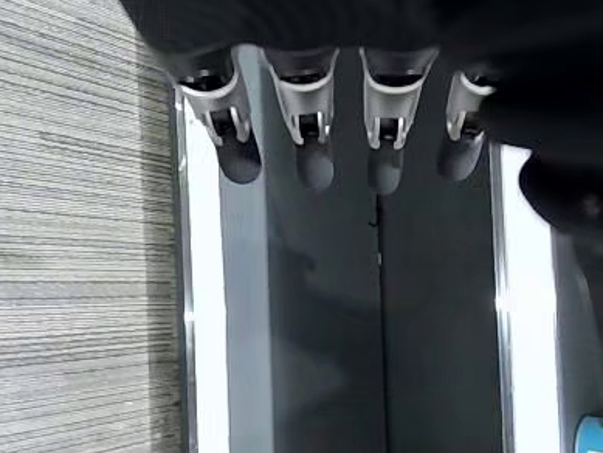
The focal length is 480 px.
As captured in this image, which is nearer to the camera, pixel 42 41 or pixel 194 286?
pixel 194 286

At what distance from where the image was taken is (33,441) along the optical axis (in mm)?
615

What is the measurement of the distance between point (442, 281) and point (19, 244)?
21.21 inches

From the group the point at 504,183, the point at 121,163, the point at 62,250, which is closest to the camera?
the point at 504,183

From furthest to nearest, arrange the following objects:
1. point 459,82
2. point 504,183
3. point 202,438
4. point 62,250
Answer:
1. point 62,250
2. point 202,438
3. point 504,183
4. point 459,82

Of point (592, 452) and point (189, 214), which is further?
point (189, 214)

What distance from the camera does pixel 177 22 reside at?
0.086 m

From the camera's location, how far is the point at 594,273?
2.26 inches

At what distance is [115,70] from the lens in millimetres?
746

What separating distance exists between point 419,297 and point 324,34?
0.687 m

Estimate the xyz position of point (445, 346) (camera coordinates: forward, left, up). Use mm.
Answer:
(679, -208, -176)

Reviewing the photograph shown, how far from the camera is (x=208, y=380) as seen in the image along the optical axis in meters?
0.594

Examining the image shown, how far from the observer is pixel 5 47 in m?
0.669

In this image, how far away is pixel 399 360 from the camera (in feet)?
2.479

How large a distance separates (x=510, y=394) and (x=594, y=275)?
0.328m

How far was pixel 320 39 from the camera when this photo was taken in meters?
0.080

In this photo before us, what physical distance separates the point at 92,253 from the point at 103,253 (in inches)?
0.51

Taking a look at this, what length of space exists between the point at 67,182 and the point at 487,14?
70.6 cm

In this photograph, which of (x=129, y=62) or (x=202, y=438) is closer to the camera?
(x=202, y=438)

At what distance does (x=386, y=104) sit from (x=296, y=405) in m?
0.587

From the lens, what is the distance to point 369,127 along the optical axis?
17.4 cm

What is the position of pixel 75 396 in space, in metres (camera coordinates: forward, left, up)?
(0.650, 0.282, -0.217)

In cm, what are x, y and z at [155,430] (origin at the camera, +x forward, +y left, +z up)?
(70.3, 20.5, -29.0)
